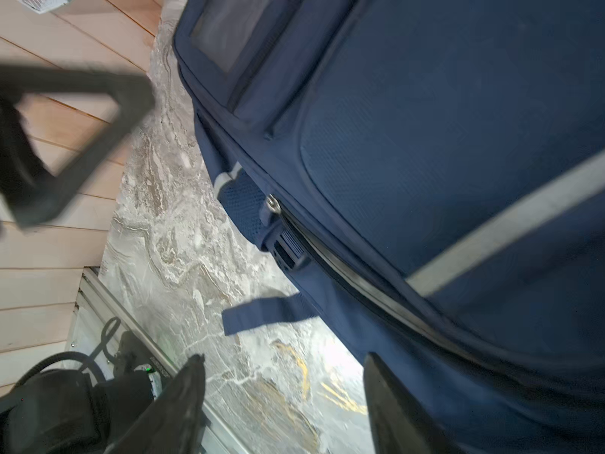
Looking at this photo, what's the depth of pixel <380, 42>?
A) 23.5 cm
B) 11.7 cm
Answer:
B) 11.7 cm
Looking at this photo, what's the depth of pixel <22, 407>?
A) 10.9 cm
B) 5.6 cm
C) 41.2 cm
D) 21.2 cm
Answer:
D) 21.2 cm
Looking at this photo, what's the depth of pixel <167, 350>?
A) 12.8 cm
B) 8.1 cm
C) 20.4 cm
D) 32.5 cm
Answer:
D) 32.5 cm
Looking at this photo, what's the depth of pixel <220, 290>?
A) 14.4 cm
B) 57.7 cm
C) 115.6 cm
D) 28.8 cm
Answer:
D) 28.8 cm
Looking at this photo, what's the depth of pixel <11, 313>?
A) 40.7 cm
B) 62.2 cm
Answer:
A) 40.7 cm
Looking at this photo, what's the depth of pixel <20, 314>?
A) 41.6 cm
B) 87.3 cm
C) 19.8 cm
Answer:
A) 41.6 cm
